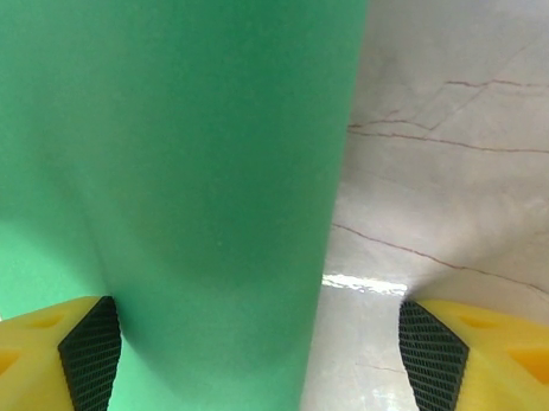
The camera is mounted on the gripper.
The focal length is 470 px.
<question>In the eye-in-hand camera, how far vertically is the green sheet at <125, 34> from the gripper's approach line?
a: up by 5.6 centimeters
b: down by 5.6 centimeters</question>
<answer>a</answer>
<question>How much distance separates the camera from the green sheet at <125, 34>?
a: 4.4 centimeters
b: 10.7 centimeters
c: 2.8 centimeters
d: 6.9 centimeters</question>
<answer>d</answer>
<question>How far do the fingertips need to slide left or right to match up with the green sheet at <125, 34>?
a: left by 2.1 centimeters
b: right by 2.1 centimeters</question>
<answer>a</answer>
